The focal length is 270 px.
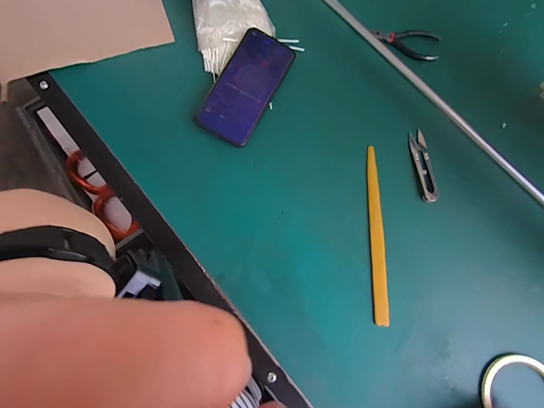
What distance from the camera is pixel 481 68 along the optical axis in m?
0.384

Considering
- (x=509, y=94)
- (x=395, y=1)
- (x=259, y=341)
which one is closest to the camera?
(x=259, y=341)

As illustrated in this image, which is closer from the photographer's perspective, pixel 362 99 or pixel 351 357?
pixel 351 357

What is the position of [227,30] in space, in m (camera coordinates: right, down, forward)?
(-0.063, -0.246, 0.379)

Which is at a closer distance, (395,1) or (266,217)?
(266,217)

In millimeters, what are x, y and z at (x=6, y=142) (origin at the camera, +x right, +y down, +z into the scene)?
(-1285, -296, 1292)

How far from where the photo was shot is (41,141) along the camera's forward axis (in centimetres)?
89.3

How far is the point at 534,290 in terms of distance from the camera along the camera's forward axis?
0.345 meters

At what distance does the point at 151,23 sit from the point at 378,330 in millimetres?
676

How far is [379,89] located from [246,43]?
0.204 metres

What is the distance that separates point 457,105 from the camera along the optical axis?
414 millimetres

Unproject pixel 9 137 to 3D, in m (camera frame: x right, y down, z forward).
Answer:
(-1.265, -0.319, 1.288)

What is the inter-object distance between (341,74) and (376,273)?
0.944ft

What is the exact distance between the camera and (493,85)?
1.246 feet

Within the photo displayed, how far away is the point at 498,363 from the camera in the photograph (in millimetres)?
317

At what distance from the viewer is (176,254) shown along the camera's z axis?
0.332 m

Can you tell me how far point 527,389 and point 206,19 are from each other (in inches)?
25.07

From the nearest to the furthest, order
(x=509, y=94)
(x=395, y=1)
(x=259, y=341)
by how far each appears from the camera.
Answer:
(x=259, y=341) < (x=509, y=94) < (x=395, y=1)

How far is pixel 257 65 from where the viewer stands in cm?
37.3

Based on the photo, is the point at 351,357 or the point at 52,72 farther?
the point at 52,72

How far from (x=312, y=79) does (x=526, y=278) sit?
0.396 metres

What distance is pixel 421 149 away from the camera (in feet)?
1.219

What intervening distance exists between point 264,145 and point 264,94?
0.235 ft
